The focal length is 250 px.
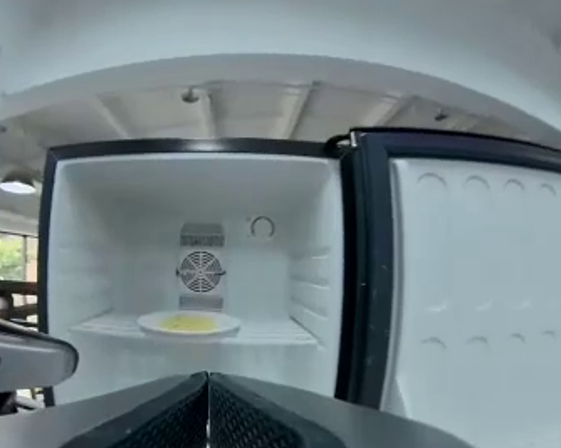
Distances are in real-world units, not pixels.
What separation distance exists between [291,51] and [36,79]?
1.451 meters

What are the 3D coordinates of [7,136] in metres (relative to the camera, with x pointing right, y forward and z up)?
(-3.600, 2.165, 1.379)

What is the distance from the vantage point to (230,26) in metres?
1.206

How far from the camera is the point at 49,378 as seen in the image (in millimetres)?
87

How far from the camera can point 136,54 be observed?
1082 mm

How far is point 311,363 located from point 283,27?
5.163 feet

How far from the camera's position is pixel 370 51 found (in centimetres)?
134.5

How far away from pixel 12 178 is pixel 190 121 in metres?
2.497

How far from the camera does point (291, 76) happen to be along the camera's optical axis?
4.551ft

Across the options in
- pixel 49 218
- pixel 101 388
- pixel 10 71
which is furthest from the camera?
pixel 10 71

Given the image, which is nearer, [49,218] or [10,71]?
[49,218]

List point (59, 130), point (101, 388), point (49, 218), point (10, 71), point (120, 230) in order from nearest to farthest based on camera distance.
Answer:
point (49, 218) → point (101, 388) → point (120, 230) → point (10, 71) → point (59, 130)

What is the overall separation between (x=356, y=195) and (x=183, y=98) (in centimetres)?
274.2

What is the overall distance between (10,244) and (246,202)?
220.14 inches

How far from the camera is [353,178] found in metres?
0.301

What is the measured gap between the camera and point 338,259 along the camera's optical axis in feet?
1.034

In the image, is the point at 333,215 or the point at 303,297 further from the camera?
the point at 303,297

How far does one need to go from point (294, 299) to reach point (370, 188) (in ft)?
0.829

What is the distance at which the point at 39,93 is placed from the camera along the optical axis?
3.249 feet

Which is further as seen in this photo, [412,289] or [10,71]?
[10,71]

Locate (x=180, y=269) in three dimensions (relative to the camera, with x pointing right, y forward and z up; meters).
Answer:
(-0.192, 0.460, -0.087)

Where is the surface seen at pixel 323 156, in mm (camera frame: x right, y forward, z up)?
(56, 333, 86)

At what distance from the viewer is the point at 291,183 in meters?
0.376
